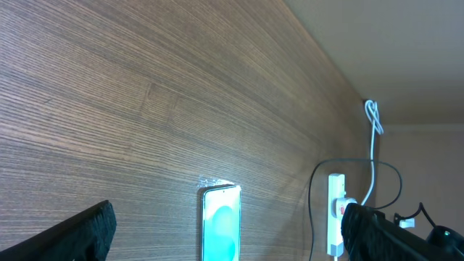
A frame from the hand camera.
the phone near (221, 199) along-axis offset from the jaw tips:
19.0 cm
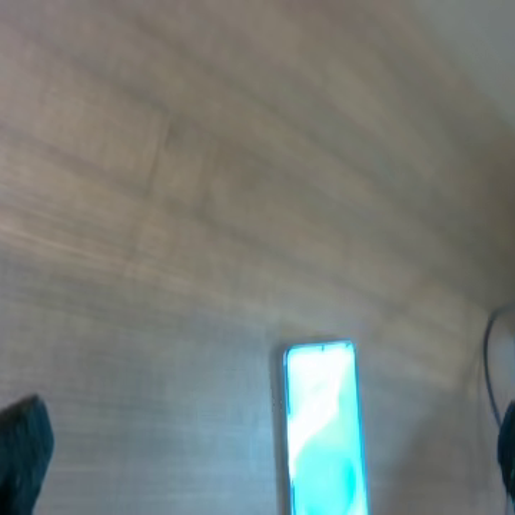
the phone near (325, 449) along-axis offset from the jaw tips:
15.1 cm
